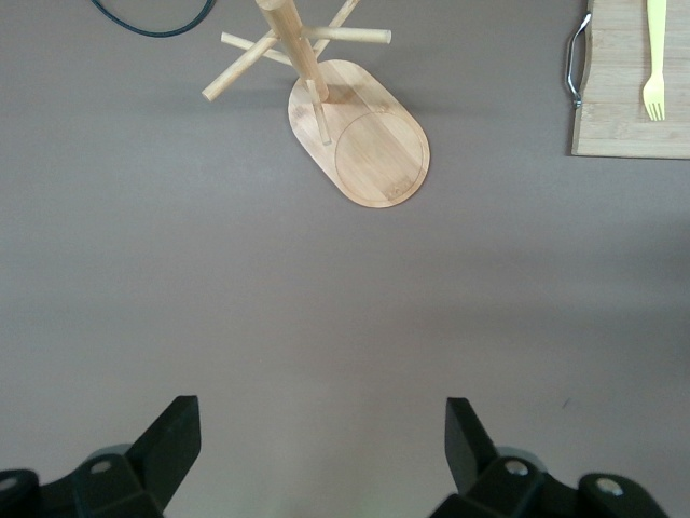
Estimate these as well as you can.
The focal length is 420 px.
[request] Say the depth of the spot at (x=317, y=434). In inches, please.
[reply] 25.3
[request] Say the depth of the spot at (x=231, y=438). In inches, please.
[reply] 25.6
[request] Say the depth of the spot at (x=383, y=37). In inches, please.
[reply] 12.6
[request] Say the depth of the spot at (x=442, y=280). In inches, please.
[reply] 23.6
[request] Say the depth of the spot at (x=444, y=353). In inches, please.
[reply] 24.2
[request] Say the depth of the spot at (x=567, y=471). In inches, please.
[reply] 24.9
